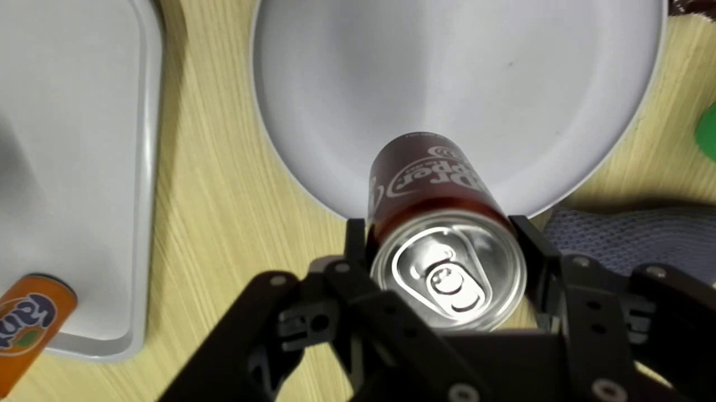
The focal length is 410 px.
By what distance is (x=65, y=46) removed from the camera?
0.904 feet

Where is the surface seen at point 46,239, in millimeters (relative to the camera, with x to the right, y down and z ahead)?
(-284, 39, 368)

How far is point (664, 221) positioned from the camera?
0.31 metres

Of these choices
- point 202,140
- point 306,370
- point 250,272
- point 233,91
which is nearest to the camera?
point 233,91

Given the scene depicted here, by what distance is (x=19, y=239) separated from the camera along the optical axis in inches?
14.51

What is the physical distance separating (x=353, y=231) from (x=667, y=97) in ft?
0.90

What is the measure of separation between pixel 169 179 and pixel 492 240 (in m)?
0.28

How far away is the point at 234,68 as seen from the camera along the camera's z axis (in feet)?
0.94

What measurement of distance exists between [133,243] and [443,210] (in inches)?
12.99

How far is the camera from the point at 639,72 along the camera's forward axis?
271 mm

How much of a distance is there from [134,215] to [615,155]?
397mm

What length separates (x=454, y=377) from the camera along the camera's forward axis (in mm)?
72

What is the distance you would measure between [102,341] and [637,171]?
542 mm

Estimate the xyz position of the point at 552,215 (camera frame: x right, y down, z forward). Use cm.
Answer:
(14.9, 1.5, 31.9)

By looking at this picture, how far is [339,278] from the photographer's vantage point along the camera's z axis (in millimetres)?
113

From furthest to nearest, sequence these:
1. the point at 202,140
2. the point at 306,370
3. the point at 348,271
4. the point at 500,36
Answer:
the point at 306,370, the point at 202,140, the point at 500,36, the point at 348,271

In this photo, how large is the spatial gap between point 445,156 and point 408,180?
25mm

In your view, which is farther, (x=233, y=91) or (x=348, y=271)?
(x=233, y=91)

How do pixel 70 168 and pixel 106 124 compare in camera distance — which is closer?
pixel 106 124

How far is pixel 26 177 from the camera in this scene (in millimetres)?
333

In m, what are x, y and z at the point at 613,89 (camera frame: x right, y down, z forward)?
(0.173, -0.074, 0.281)

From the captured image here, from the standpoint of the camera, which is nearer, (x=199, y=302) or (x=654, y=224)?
(x=654, y=224)

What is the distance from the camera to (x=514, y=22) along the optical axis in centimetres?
26.2
